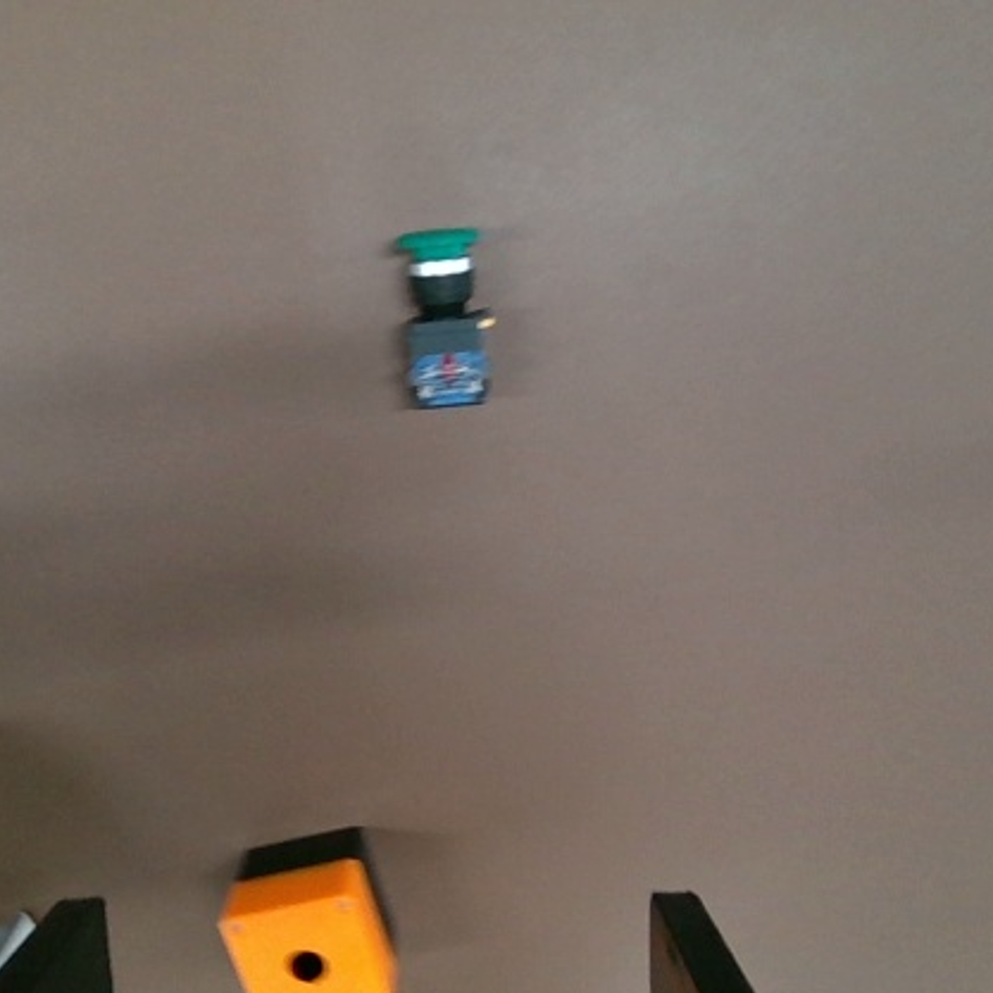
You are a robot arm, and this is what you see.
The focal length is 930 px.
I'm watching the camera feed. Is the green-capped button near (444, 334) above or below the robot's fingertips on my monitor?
above
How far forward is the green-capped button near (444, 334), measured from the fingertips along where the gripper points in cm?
27.3 centimeters
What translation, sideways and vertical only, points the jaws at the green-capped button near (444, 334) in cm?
1.5 centimeters to the right / 13.9 centimeters up
